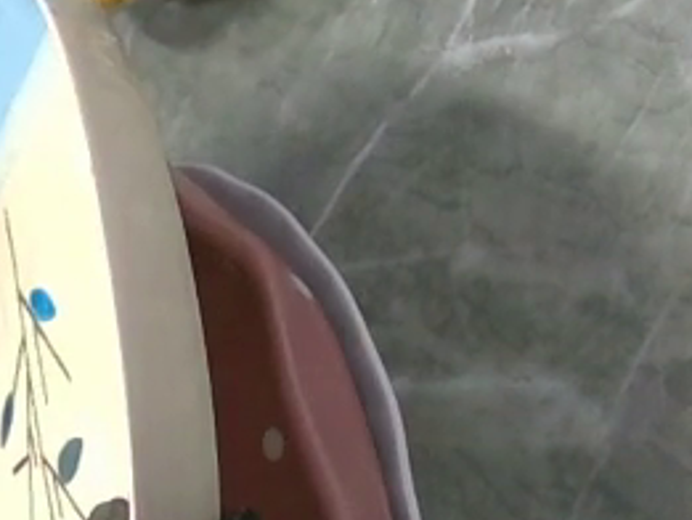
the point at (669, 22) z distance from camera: 7.8 in
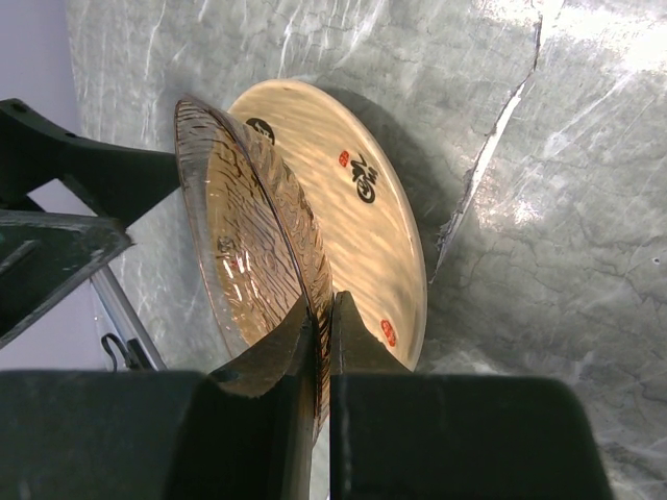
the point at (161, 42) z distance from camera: 10.8 in
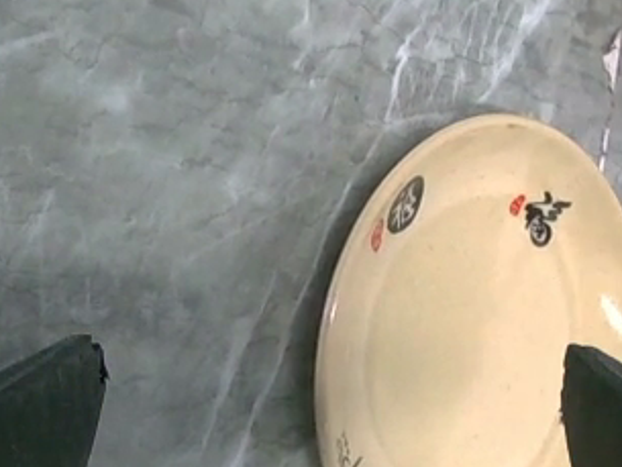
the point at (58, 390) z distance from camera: 5.1 in
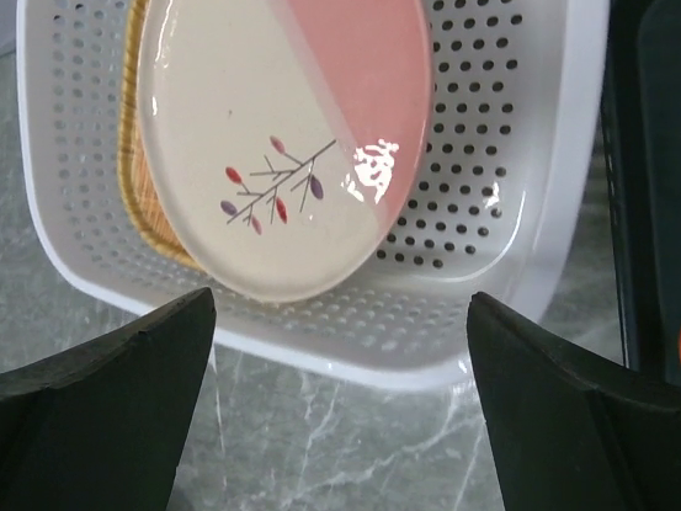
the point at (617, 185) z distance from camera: 8.3 in
